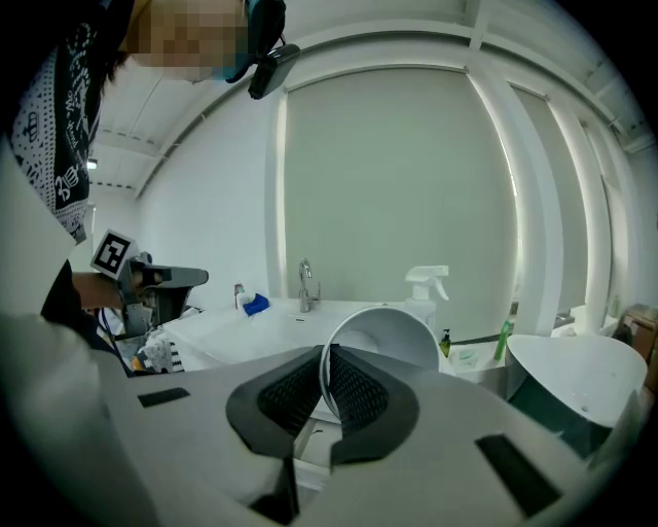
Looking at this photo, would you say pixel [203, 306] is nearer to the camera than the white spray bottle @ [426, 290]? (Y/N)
N
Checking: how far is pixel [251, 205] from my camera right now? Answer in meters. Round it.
roughly 0.85 m
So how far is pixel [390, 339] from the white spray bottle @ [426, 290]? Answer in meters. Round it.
roughly 0.17 m
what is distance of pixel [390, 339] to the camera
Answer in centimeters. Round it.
roughly 13 cm
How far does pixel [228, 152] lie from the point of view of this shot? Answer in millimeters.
roughly 897 mm
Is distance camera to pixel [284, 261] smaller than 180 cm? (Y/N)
Y
